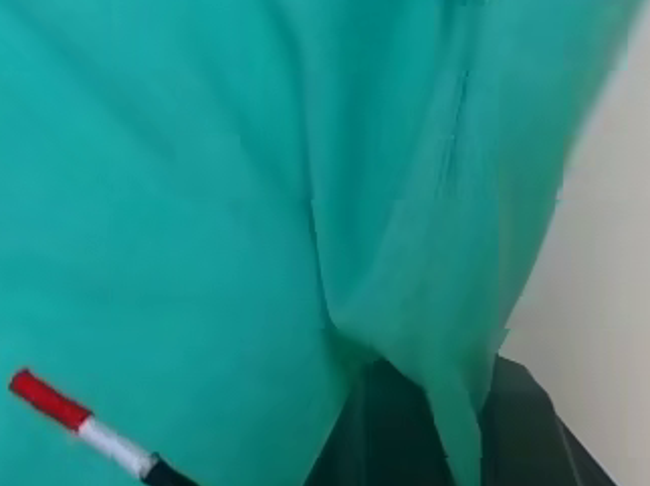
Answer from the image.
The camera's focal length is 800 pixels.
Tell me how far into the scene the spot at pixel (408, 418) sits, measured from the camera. 7.2 cm
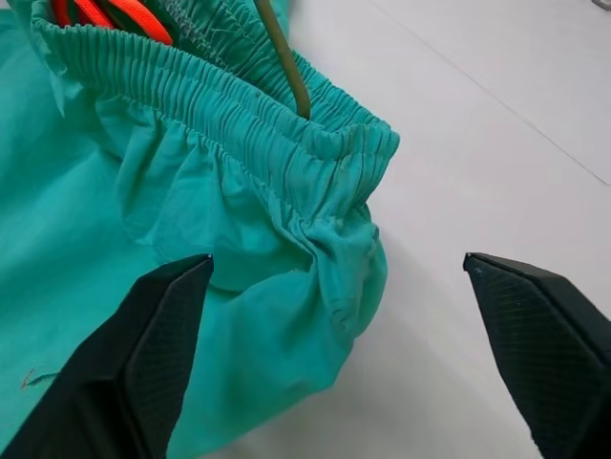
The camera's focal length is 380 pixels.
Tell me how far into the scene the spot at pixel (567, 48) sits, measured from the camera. 36.6 cm
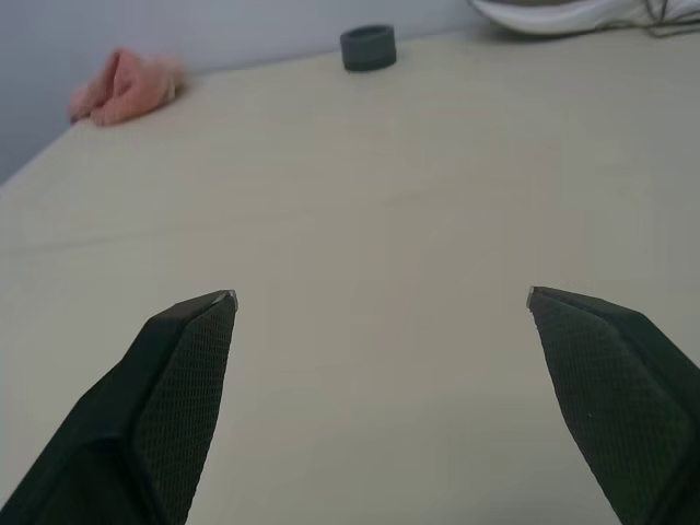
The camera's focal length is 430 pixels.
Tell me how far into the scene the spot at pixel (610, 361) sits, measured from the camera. 7.2 cm
